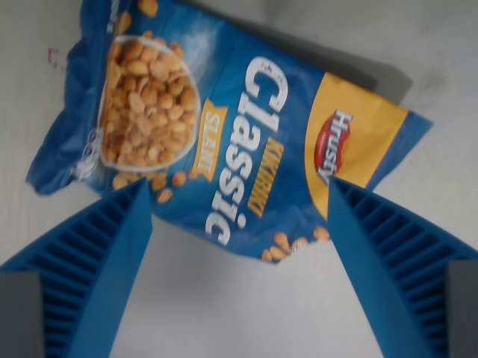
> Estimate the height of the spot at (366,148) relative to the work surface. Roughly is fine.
Its height is 0.03m.
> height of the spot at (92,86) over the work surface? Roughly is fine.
It's 0.04m up.
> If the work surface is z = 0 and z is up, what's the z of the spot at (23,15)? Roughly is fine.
It's 0.00m up.
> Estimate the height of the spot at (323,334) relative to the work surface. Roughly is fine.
It's 0.00m up.
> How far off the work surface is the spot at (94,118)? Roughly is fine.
It's 0.04m up.
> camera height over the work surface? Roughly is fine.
The camera is at 0.30m.
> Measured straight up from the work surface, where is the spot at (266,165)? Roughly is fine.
Its height is 0.02m.
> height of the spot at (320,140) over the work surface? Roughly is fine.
It's 0.03m up.
